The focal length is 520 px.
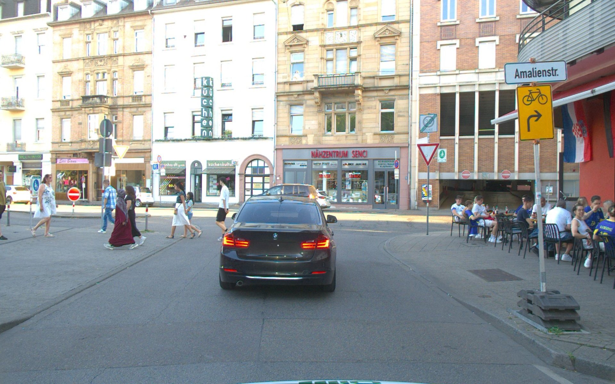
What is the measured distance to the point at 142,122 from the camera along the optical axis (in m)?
45.8

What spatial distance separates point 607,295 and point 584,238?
208 cm

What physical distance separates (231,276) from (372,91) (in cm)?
3286

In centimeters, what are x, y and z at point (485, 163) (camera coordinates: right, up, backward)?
(1201, 167, -3593)

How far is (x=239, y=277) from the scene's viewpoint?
23.3 ft

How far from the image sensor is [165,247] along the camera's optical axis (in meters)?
13.9

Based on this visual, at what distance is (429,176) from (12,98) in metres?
41.3

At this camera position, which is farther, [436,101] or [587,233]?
[436,101]

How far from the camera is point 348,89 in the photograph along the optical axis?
38344 mm

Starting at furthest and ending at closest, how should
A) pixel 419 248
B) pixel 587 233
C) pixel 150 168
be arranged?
pixel 150 168
pixel 419 248
pixel 587 233

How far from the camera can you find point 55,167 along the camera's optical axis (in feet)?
161

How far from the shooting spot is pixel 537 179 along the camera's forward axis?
34.6 meters

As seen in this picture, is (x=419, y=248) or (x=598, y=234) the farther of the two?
(x=419, y=248)

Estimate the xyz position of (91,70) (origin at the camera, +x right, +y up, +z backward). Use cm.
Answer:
(-2040, 1037, -4762)

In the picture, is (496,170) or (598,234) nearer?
(598,234)

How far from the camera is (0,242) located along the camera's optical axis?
13.8 m

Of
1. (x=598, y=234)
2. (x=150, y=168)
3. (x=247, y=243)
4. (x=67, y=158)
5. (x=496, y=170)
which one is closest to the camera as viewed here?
(x=247, y=243)

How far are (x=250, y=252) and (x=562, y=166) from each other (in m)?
11.2

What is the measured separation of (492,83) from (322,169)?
44.5 feet

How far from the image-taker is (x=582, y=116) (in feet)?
40.8

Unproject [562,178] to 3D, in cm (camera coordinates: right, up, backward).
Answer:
(719, 29, -1487)

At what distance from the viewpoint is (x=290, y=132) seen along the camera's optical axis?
134ft

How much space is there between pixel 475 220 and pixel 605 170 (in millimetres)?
3750
